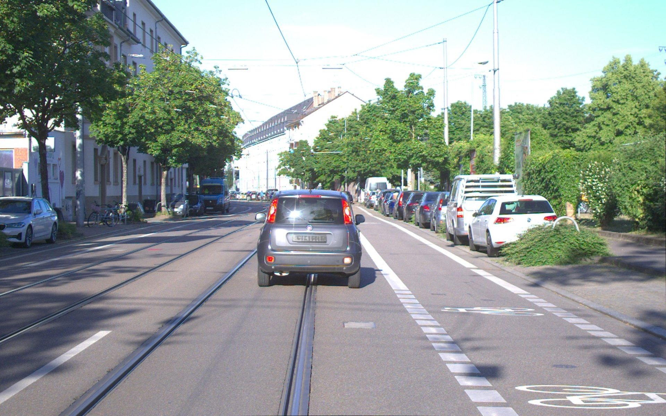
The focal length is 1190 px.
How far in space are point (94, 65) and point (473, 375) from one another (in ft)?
101

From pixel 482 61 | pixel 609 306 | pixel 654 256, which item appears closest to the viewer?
pixel 609 306

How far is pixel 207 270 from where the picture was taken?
21799 millimetres

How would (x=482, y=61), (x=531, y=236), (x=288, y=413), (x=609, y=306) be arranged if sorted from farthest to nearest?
(x=482, y=61)
(x=531, y=236)
(x=609, y=306)
(x=288, y=413)

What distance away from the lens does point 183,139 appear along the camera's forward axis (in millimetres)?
70398

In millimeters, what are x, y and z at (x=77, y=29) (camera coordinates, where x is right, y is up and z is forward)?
(-8412, 5747, 39543)

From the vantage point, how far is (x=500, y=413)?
8.31 metres

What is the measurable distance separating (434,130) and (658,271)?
45658mm

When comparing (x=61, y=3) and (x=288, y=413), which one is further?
(x=61, y=3)

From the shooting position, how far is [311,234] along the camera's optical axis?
57.3 feet

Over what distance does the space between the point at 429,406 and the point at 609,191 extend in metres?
26.7

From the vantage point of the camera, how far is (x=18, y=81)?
105ft

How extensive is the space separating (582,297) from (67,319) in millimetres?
7812

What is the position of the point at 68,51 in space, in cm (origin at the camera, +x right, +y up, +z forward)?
(-757, 436, 3436)

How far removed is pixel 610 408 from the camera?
8565 millimetres

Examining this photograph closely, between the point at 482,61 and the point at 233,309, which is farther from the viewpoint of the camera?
the point at 482,61

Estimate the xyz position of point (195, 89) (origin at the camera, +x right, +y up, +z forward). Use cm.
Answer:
(-796, 667, 6989)

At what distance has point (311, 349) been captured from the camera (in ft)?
37.2

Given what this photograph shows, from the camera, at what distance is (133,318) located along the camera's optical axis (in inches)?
549

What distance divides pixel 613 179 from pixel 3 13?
1727cm

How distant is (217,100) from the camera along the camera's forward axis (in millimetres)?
69877

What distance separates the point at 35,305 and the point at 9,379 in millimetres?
6204

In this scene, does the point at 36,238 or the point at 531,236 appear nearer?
the point at 531,236
